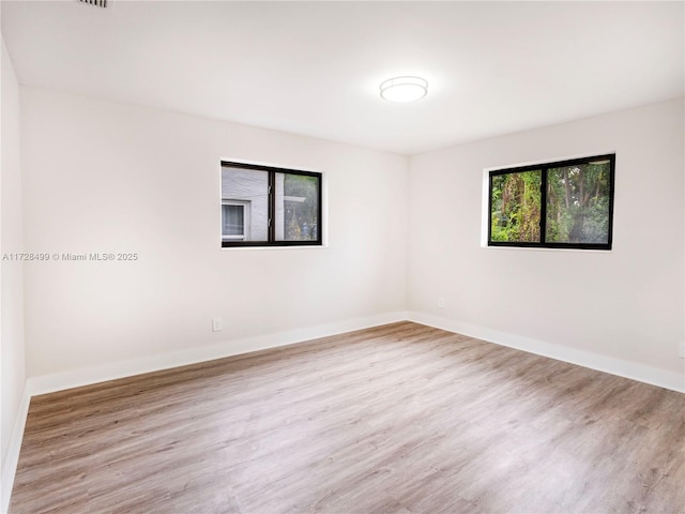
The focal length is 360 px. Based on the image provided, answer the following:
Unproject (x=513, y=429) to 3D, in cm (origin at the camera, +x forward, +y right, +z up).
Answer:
(234, 110, -111)

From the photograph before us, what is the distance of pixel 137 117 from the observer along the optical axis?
312cm

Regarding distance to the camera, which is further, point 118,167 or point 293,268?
point 293,268

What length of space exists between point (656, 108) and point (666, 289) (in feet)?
4.93

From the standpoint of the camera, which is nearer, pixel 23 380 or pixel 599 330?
pixel 23 380

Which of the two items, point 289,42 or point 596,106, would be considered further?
point 596,106

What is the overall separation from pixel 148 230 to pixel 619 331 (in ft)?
14.1

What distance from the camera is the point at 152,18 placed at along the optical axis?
1.91 meters

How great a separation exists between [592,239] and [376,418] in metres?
2.75

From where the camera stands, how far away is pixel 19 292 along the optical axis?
253 centimetres

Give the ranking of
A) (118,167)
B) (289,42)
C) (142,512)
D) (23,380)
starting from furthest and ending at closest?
(118,167) → (23,380) → (289,42) → (142,512)

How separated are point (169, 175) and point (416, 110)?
2.30 metres

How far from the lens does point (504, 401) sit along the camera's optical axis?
2732mm

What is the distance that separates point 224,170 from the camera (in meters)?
3.77

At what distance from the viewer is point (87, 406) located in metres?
2.61

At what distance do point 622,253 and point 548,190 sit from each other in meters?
0.97

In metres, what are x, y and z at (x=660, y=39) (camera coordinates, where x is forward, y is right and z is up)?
(2.06, 1.80, 1.23)

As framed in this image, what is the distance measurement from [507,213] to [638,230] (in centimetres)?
129

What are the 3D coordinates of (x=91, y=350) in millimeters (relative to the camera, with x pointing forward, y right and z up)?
(3008, -2078, -775)

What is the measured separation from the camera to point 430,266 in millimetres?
4922

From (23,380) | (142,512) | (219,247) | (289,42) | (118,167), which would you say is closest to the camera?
(142,512)

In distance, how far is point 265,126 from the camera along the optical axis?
3777 mm

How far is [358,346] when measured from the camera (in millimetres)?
4027
